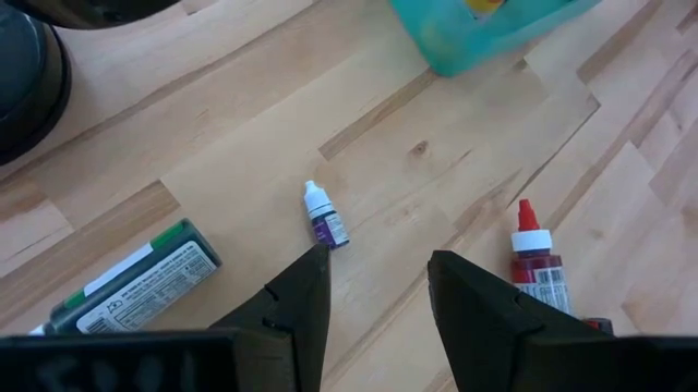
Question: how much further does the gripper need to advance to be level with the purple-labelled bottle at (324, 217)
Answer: ~11.3 centimetres

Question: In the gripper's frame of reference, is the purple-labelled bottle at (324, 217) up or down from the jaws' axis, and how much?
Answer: down by 3.1 centimetres

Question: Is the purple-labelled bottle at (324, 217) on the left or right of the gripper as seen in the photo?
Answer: left

